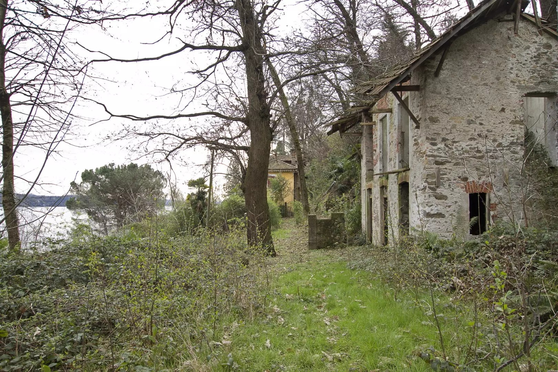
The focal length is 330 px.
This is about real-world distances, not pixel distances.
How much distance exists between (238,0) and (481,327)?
9.11 meters

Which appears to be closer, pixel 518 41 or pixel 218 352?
pixel 218 352

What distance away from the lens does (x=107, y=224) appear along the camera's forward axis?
51.5 feet

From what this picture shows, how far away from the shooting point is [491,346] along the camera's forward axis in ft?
10.9

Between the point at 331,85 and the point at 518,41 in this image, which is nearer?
the point at 518,41

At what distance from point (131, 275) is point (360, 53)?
33.8ft

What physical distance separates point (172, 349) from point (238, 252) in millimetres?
2151

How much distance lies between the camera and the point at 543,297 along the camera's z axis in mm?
4195

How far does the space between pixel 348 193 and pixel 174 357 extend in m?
15.1

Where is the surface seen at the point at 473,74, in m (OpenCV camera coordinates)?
(4.77, -2.73, 8.14)

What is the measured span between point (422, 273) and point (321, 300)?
1.92m

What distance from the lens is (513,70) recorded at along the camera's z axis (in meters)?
8.14

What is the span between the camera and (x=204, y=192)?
1662 centimetres

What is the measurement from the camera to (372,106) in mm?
12562

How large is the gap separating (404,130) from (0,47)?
31.2ft

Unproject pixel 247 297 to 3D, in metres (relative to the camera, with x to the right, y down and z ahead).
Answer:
(-0.51, 1.83, 5.44)

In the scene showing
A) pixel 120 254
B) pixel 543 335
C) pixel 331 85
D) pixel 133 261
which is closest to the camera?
pixel 543 335

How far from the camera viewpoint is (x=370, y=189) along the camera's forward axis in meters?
13.6

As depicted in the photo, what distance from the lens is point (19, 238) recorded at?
8.16 meters

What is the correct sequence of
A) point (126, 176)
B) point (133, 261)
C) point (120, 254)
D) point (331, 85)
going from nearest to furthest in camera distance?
point (133, 261) → point (120, 254) → point (331, 85) → point (126, 176)

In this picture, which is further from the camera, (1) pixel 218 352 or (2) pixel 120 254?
(2) pixel 120 254

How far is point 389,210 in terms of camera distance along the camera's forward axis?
35.0ft

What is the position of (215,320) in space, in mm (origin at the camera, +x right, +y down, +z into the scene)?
(-839, 1786, 4398)
